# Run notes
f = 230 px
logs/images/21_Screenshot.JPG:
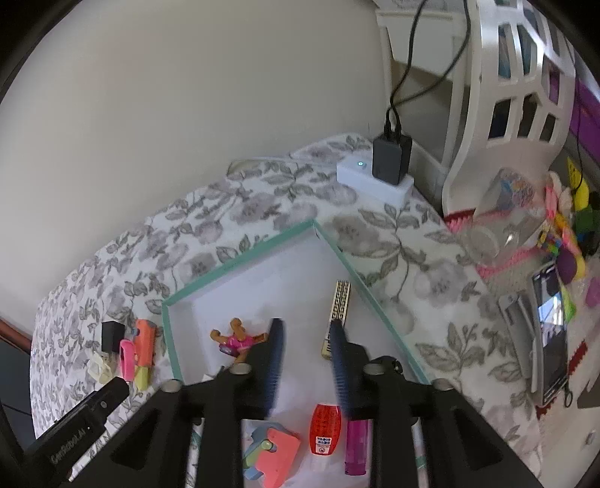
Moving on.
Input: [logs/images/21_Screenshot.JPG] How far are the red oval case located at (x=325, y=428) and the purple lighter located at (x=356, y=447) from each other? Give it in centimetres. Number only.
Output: 3.8
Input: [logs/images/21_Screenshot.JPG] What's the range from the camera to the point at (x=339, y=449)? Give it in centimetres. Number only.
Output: 16.8
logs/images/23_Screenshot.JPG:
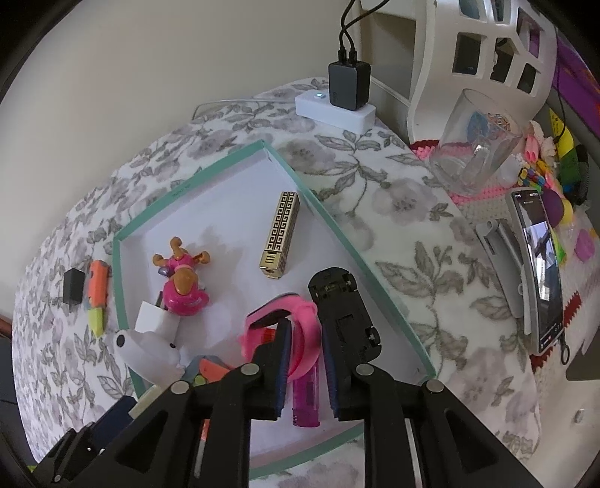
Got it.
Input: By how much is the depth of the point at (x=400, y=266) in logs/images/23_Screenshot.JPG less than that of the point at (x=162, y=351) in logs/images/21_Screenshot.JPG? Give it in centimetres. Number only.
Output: 6.7
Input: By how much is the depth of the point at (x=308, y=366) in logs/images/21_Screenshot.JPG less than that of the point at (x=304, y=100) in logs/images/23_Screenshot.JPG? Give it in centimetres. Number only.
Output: 5.3
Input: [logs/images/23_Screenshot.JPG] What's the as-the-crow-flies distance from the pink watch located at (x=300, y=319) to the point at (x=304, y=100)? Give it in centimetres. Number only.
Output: 30.8
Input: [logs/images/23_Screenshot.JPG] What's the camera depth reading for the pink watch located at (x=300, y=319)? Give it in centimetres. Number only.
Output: 11.3
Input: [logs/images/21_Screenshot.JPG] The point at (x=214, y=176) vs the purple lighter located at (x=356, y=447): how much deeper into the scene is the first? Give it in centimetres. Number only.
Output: 28.2
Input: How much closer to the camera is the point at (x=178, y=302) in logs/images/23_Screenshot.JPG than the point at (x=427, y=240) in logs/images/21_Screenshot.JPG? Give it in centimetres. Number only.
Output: 10.1
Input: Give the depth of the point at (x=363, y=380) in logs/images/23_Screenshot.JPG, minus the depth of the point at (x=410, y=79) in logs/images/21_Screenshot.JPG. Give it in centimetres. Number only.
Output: -28.3
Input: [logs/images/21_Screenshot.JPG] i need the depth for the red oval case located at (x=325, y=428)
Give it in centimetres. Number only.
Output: 16.7
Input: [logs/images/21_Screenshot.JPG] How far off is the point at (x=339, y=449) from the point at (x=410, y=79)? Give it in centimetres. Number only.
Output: 65.5
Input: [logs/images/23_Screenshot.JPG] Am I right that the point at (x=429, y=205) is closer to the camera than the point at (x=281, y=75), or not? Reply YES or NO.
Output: YES
